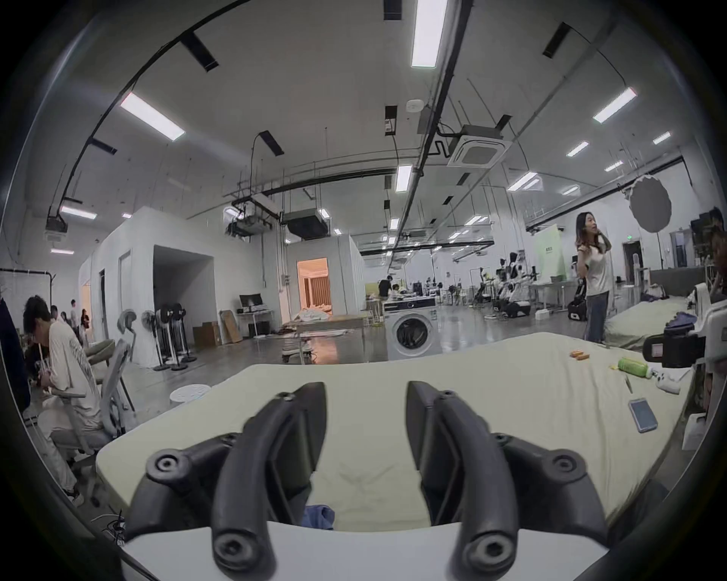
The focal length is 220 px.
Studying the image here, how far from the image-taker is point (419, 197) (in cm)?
928.5

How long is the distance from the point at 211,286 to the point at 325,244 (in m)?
4.08

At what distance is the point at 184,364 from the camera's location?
2.88m

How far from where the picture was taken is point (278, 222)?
270.37 inches

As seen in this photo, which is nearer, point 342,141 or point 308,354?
point 308,354

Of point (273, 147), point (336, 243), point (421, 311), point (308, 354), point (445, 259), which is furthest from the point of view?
point (445, 259)

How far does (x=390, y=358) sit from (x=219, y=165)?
721.1cm

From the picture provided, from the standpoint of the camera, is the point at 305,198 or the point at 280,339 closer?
the point at 280,339

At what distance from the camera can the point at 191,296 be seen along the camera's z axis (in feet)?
15.63

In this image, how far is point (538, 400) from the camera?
48.0cm

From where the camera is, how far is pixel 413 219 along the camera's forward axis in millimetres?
9555

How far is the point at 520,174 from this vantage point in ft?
20.85

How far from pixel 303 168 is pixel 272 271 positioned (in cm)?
360.9

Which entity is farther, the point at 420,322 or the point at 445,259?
the point at 445,259

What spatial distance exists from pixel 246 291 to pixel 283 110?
526.2 cm

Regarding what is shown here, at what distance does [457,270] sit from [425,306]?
720.4 centimetres

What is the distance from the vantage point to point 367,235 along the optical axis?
9716 mm

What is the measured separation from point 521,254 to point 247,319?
9.24m

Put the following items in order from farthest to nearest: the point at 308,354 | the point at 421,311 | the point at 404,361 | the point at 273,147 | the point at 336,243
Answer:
1. the point at 336,243
2. the point at 273,147
3. the point at 308,354
4. the point at 421,311
5. the point at 404,361

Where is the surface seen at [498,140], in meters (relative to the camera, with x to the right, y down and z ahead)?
(2.319, -2.610, 2.617)

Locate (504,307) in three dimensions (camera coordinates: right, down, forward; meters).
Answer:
(3.374, 0.403, 4.468)

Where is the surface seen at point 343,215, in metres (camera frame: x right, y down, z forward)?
(-0.985, -3.572, 9.698)

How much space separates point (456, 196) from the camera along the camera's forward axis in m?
8.79
